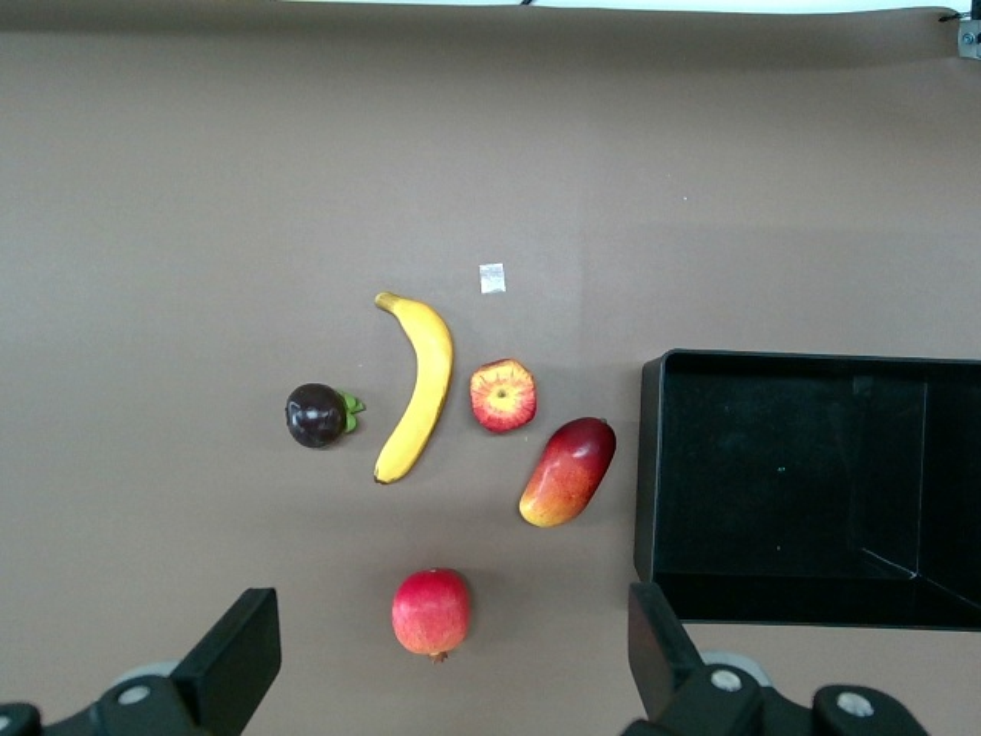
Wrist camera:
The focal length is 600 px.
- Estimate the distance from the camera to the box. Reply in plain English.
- The camera is separated from the box by 615 mm.
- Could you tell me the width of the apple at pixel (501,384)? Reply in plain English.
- The estimated width of the apple at pixel (501,384) is 61 mm.
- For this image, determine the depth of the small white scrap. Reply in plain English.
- The distance between the lens and the small white scrap is 609 mm.
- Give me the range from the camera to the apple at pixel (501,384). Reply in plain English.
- The estimated depth of the apple at pixel (501,384) from the camera is 554 mm.
